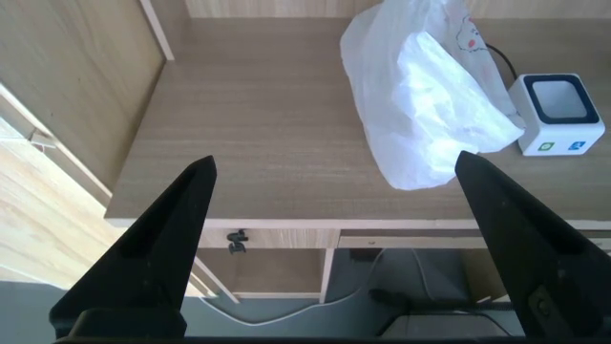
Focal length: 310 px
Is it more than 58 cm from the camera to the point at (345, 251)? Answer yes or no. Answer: yes
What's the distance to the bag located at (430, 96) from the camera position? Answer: It's 32 cm away.
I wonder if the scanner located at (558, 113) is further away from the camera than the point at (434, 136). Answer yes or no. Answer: yes
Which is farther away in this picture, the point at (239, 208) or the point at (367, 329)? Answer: The point at (367, 329).
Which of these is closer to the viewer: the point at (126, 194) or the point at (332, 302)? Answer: The nearer one is the point at (126, 194).
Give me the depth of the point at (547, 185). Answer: The camera is 44 cm from the point at (547, 185).
